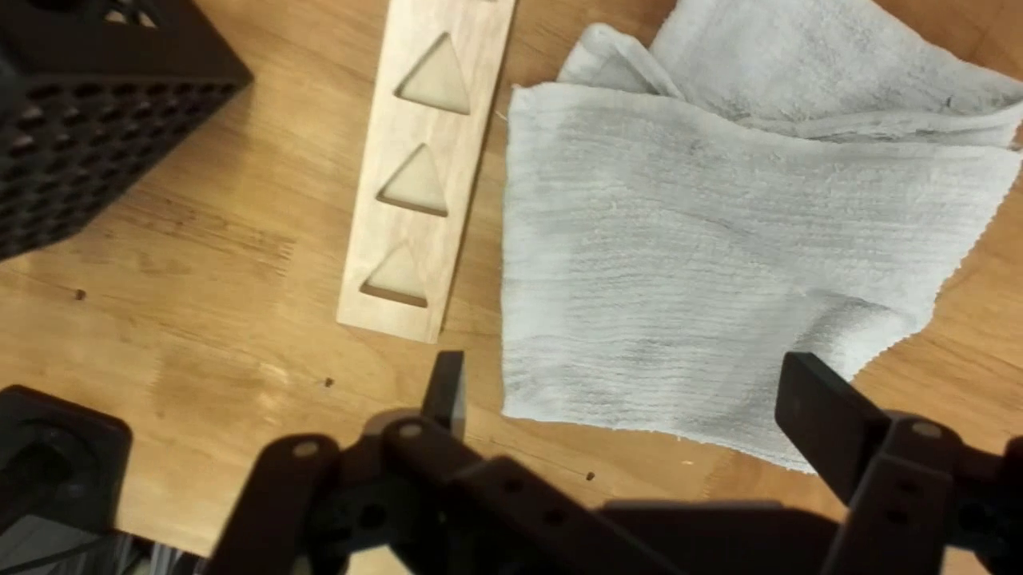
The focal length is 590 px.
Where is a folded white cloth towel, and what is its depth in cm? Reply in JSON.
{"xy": [711, 231], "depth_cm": 27.8}
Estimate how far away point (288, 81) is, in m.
0.28
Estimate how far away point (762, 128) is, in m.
0.27
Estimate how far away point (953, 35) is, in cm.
26.1
